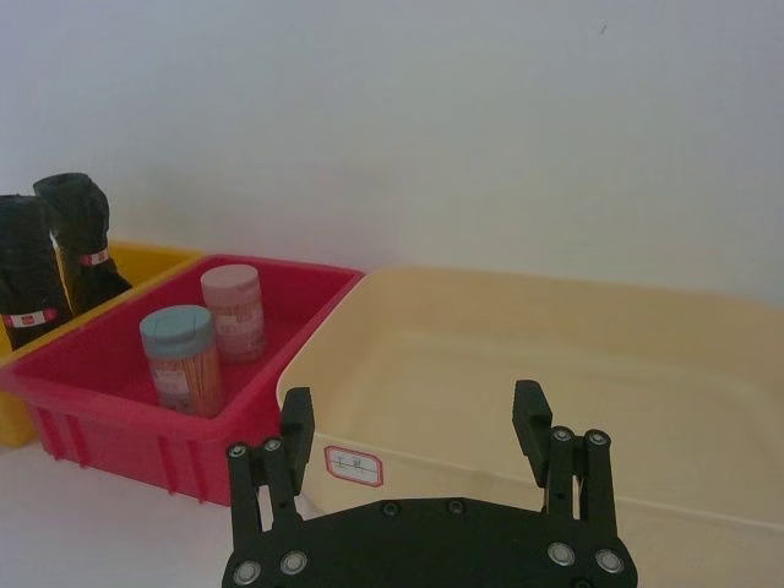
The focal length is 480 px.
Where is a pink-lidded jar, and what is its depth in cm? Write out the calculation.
Location: (229, 287)
Opposite edges: (227, 264), (241, 361)
Size in pixels = sqrt((241 - 227)^2 + (361 - 264)^2) = 98 px
Real size ≈ 8.9 cm
Distance = focal length * real size / size in pixels = 480 * 8.9 / 98 = 43.6 cm
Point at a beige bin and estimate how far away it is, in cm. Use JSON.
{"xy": [412, 366], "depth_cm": 44.2}
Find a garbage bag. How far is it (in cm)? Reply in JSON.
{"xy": [33, 303], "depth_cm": 36.3}
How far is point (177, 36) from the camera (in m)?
0.439
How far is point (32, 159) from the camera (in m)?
0.541
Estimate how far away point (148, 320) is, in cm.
34.5
